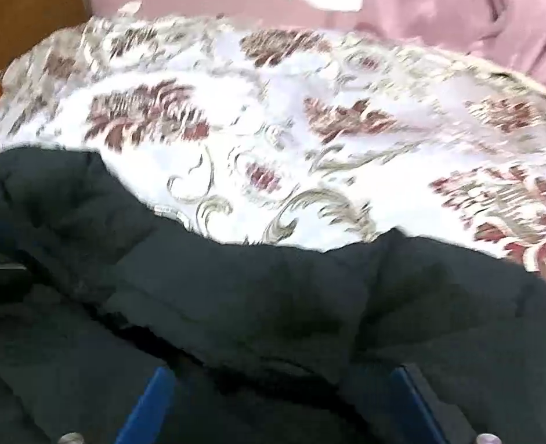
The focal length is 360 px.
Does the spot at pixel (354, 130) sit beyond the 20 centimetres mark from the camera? Yes.
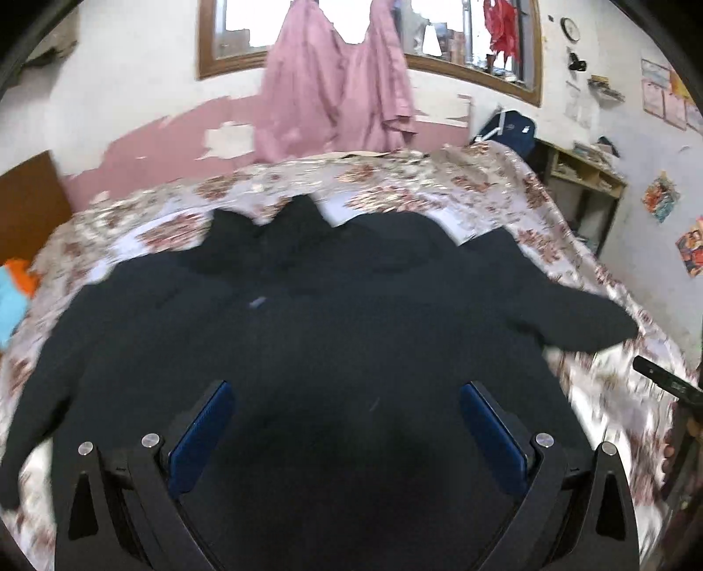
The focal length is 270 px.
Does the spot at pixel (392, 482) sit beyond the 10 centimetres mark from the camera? Yes.
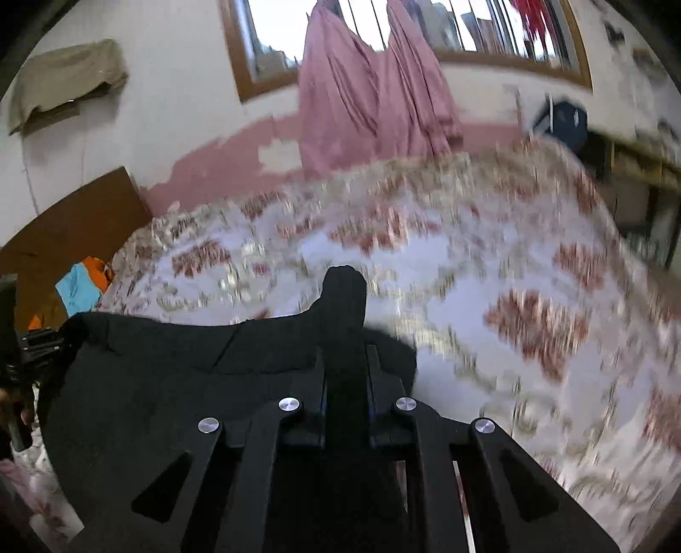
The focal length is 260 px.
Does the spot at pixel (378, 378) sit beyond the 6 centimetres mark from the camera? Yes.
